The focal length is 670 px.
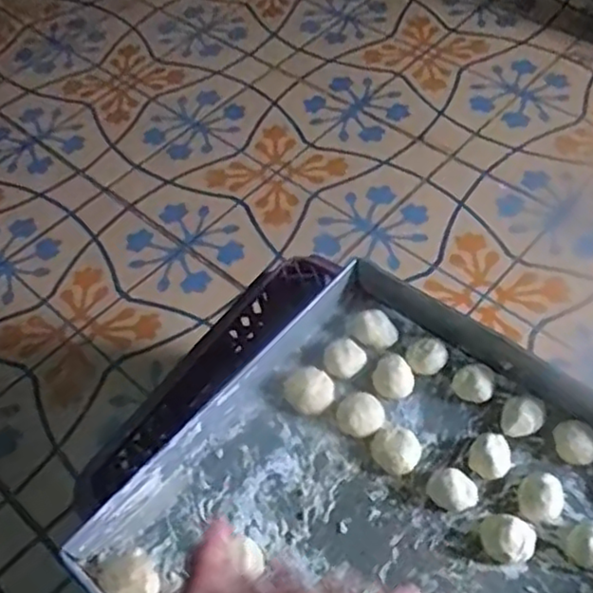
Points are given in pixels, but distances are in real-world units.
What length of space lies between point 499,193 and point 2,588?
104.2cm

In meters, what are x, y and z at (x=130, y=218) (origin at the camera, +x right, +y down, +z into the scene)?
(-0.317, -0.148, 1.305)

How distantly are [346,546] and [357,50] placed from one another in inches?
47.82

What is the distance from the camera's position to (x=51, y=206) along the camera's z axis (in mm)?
1324

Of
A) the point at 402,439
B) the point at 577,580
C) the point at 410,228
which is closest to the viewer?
the point at 577,580

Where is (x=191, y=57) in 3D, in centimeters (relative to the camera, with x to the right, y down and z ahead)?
(-24.9, -56.7, 163.3)

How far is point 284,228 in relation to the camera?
49.45 inches

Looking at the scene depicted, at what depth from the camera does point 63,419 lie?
104.7 cm

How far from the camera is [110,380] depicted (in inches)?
42.82

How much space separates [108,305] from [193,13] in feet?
2.83

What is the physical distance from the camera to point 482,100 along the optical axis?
1418 mm

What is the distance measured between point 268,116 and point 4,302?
2.088 feet

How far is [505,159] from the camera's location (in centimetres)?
132.0

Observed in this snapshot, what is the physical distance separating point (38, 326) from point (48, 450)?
0.25 metres

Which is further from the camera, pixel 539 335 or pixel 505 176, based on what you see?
pixel 505 176

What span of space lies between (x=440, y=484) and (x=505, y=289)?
0.57m

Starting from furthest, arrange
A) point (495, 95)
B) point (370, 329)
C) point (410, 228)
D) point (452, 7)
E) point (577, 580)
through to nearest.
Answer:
point (452, 7)
point (495, 95)
point (410, 228)
point (370, 329)
point (577, 580)

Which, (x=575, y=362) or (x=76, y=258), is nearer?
(x=575, y=362)

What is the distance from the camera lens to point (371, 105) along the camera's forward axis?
1.43 m

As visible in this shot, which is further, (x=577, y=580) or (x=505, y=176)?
(x=505, y=176)

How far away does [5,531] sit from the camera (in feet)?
3.28

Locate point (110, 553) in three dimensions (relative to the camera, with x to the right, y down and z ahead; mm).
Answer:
(-182, 251, 652)

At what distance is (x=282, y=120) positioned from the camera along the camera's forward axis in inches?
55.87
